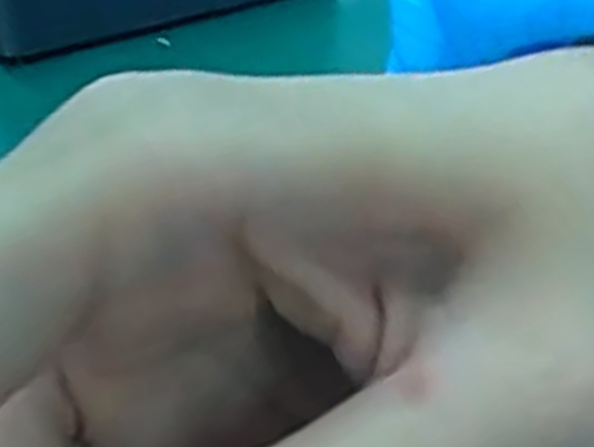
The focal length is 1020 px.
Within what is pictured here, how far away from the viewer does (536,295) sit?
9.8 cm

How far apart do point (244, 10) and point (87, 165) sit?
11.64 inches

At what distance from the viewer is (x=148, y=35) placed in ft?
1.189

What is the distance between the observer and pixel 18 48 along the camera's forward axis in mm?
344

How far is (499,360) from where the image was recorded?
0.095 meters

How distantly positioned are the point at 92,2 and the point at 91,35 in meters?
0.013

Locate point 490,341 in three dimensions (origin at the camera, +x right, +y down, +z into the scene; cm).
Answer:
(1.8, 1.1, 9.7)

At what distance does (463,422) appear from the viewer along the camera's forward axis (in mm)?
93

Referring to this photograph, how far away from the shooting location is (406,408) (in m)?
0.096

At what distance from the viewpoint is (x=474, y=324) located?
99 mm

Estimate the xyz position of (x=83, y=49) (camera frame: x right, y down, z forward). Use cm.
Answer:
(-7.4, -6.0, 35.4)

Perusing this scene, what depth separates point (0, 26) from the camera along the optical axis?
1.115 feet

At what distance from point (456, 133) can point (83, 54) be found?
27.3cm

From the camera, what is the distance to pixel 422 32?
17.7cm

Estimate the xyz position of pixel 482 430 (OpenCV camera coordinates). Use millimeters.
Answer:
(17, 19, 92)
